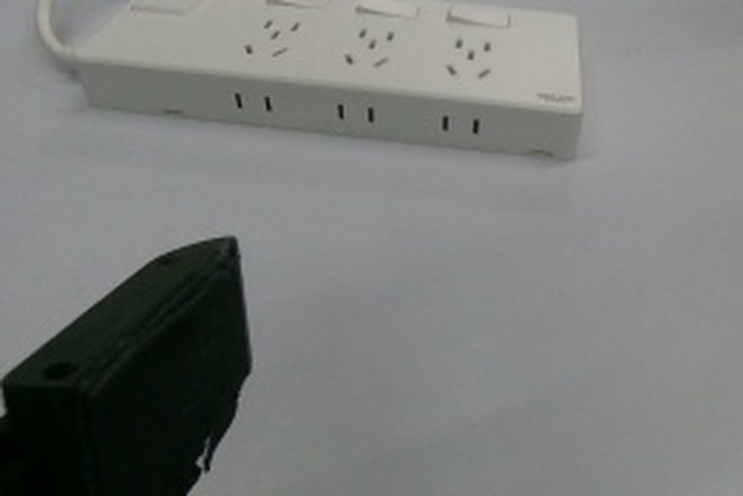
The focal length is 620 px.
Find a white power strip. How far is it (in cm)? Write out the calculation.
Pixel: (375, 66)
Endpoints: (93, 37), (578, 87)
Apparent span = √((578 - 93)² + (87 - 37)²) = 488 px
Real span ≈ 21.1 cm
Depth = focal length × real span / apparent span = 620 × 21.1 / 488 = 26.8 cm
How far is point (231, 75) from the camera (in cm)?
25.3
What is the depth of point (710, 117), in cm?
28.9
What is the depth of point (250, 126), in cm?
26.8
